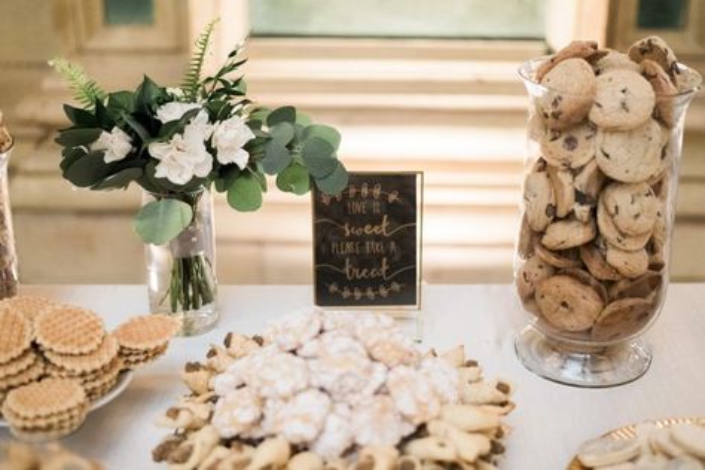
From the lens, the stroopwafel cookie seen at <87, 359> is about 5.5 feet away.
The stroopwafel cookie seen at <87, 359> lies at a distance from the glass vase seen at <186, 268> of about 0.9 feet.
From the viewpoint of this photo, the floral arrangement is 5.9 feet away.
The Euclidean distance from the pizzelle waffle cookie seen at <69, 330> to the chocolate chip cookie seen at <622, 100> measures 2.2 feet.
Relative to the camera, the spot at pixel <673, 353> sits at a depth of 6.4 feet.
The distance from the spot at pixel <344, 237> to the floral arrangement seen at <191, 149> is 0.8 feet.
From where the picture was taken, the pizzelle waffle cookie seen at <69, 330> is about 5.6 feet away.
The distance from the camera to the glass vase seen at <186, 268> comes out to 6.4 feet.
